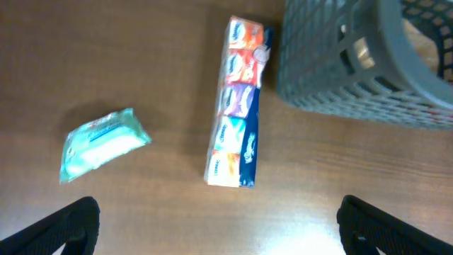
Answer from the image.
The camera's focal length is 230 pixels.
Q1. whats the distance to the wipes pack located at (230, 171) from the gripper fingers
Reply in plain English.
A1. The distance from the fingertips to the wipes pack located at (230, 171) is 0.252 m.

Q2. Compared with the jaws, is the teal wipes packet on the left or the right? Reply in plain English.
A2. With the gripper as reference, the teal wipes packet sits to the left.

Q3. How far in front of the tool tip does the teal wipes packet sit along the gripper's pointing direction, ignoring sideways offset? Reply in plain English.
A3. Only counting the approach direction, the teal wipes packet is forward of the fingertip plane by 0.210 m.

